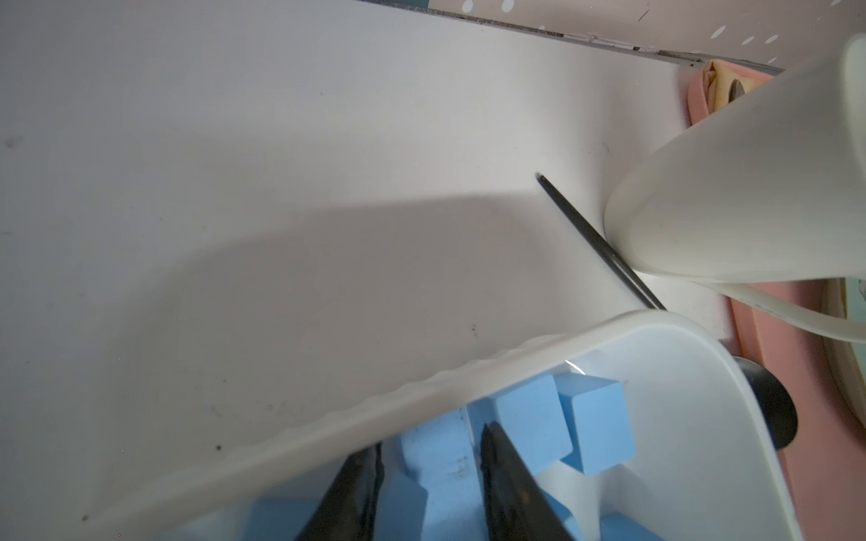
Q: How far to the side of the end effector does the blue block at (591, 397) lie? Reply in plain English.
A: Taken left-right from the claw, the blue block at (591, 397) is located 68 mm right.
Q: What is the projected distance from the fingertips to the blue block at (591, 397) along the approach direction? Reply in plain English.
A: Ignoring sideways offset, the blue block at (591, 397) is ahead of the fingertips along the gripper's axis by 29 mm.
